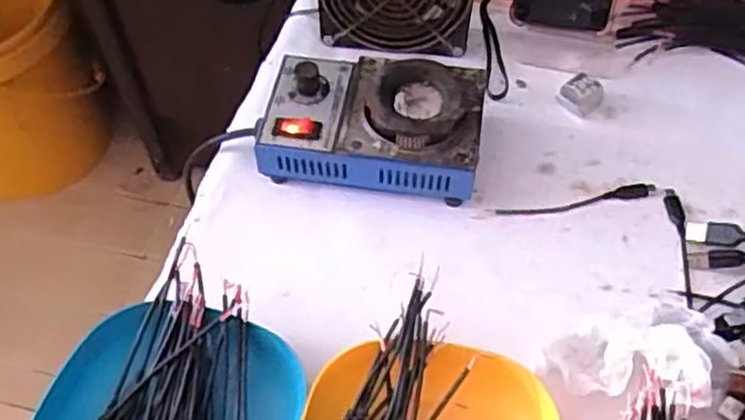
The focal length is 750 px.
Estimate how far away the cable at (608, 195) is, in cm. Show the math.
Opposite edges: (497, 214), (656, 186)
Actual size ≈ 11.3 cm
Apparent size = sqrt((656 - 497)^2 + (214 - 186)^2) = 161 px
Depth = focal length * actual size / apparent size = 750 * 11.3 / 161 = 52.6 cm
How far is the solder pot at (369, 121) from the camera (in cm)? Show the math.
Opposite edges: (256, 124), (478, 153)
Actual size ≈ 15.8 cm
Apparent size = sqrt((478 - 256)^2 + (153 - 124)^2) = 224 px
Depth = focal length * actual size / apparent size = 750 * 15.8 / 224 = 52.9 cm
